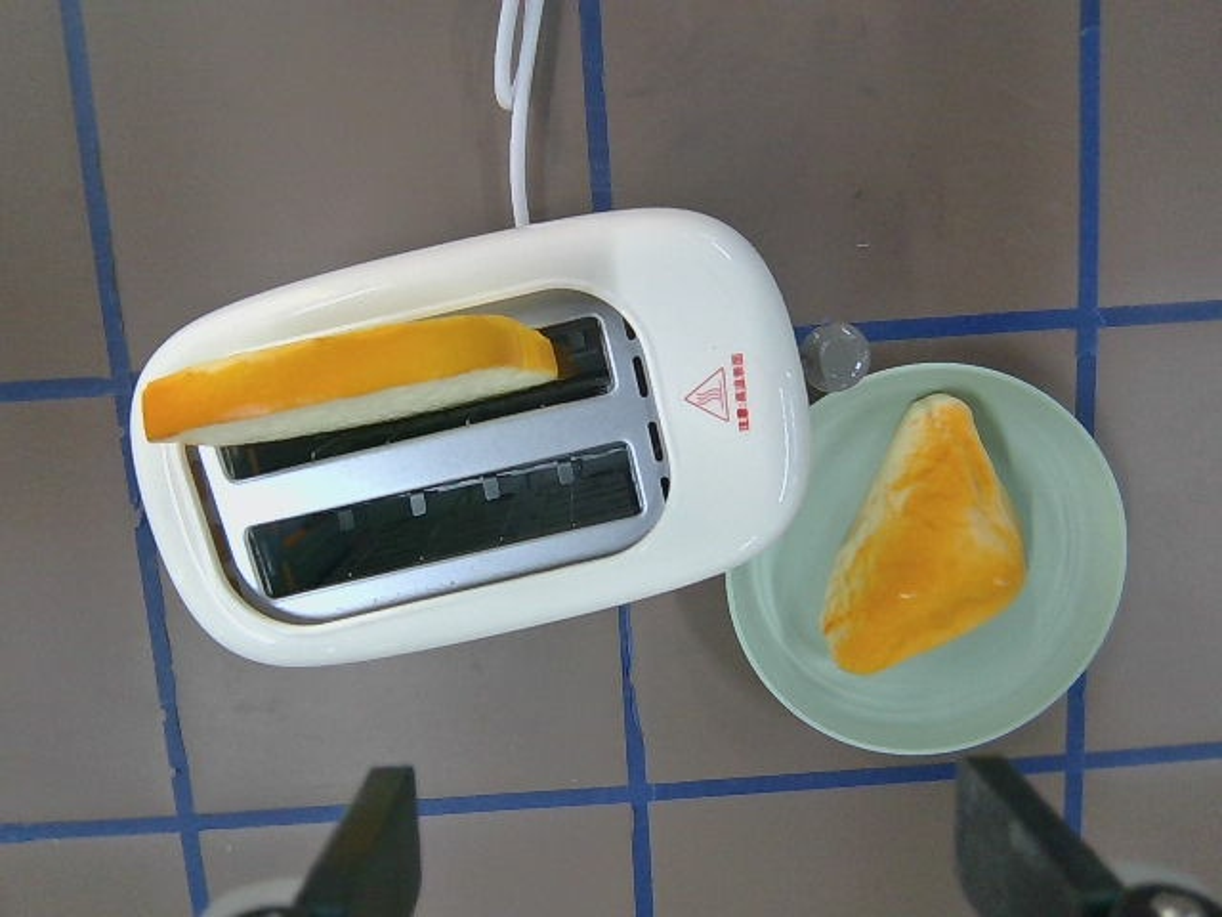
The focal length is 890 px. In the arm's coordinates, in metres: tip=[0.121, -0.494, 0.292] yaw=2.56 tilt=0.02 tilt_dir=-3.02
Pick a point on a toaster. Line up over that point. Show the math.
Toaster: pixel (737, 476)
Where the gripper would land: (645, 591)
Offset right in the image ≈ 0.031 m
Offset up in the image ≈ 0.038 m
Image right, in the arm's axes = (cos(yaw), sin(yaw)) = (cos(2.56), sin(2.56)) = (-0.836, 0.549)
Image up, in the arm's axes = (-sin(yaw), cos(yaw)) = (-0.549, -0.836)
Move = offset right × image right + offset up × image up = 0.031 × (-0.836, 0.549) + 0.038 × (-0.549, -0.836) = (-0.047, -0.015) m
Target = tip + move = (0.121, -0.494) + (-0.047, -0.015) = (0.074, -0.509) m
Length of the move = √((-0.047)² + (-0.015)²) = 0.049 m
Lined up already (within 0.02 m)? 0.049 ≥ 0.02, so no
